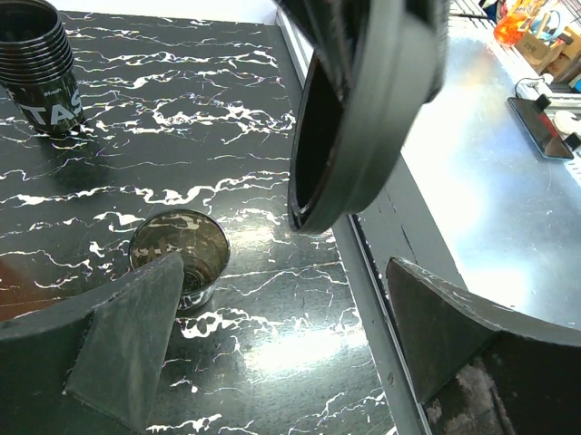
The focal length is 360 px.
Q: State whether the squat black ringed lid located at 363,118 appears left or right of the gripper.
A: From what I can see, right.
